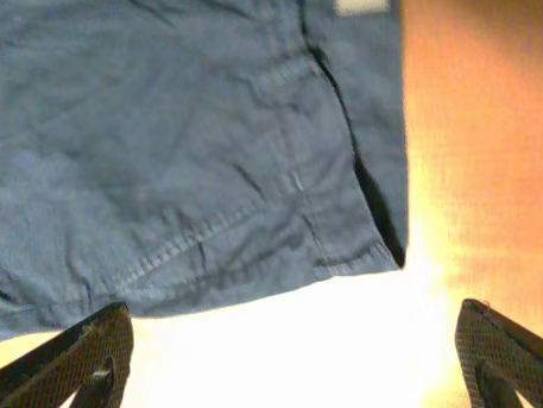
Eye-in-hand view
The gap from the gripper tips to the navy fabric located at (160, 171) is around 21.0 centimeters.
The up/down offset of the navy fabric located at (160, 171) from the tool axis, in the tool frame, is 3.0 centimeters down.
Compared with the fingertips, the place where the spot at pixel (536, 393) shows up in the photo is lower.
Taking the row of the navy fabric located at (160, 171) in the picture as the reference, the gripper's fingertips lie below it.
